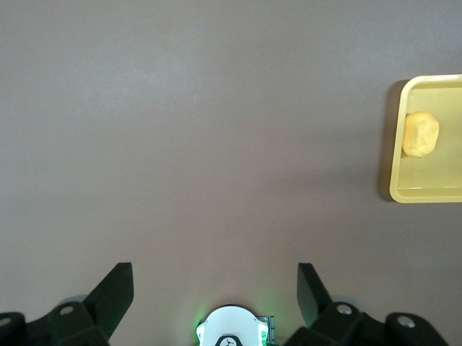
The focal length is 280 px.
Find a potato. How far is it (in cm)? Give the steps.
Location: (420, 134)
Edges: (418, 157), (423, 112)
Size in the image = sqrt((423 - 418)^2 + (157 - 112)^2) = 45 px
Real size ≈ 9.0 cm
Depth = focal length * real size / size in the image = 280 * 9.0 / 45 = 56.0 cm
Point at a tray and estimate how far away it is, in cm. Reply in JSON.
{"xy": [434, 191], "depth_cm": 61.4}
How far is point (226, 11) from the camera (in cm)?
54.5
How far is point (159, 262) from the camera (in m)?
0.697
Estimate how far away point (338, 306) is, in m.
0.107
